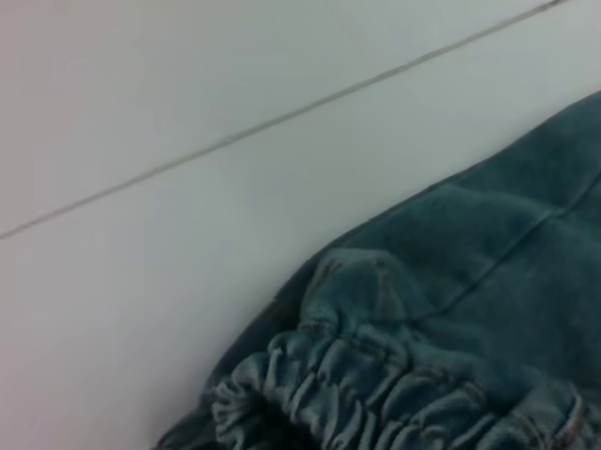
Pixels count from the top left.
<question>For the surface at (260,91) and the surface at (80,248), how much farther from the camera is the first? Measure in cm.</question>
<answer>7.4cm.</answer>
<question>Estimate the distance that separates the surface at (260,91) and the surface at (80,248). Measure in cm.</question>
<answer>13.7cm.</answer>
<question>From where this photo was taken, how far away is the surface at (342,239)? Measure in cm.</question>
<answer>35.3cm.</answer>
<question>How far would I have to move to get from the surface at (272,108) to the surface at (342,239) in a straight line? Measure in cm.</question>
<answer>9.7cm.</answer>
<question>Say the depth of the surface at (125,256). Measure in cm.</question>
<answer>34.3cm.</answer>
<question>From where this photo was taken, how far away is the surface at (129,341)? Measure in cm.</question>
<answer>31.6cm.</answer>
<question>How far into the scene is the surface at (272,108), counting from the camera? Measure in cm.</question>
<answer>41.0cm.</answer>
